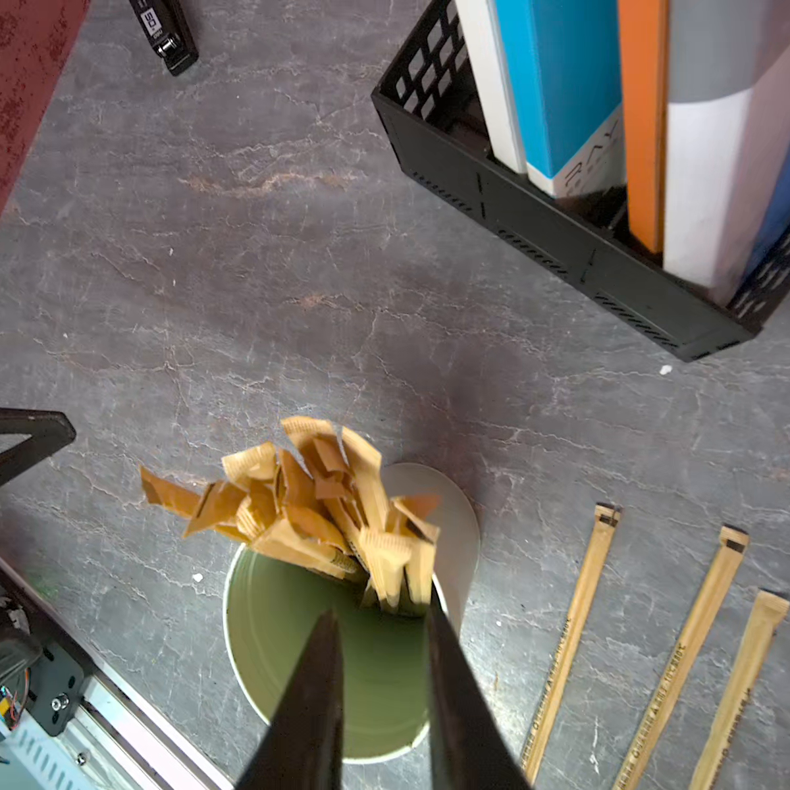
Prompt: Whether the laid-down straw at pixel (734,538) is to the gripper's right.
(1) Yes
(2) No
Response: (1) Yes

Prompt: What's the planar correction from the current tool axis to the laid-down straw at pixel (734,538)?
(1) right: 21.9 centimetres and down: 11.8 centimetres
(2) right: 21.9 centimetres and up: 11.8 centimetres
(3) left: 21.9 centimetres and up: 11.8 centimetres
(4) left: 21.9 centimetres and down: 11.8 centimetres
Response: (1) right: 21.9 centimetres and down: 11.8 centimetres

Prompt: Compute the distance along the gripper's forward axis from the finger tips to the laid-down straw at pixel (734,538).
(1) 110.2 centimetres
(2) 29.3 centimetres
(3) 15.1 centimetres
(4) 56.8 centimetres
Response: (3) 15.1 centimetres

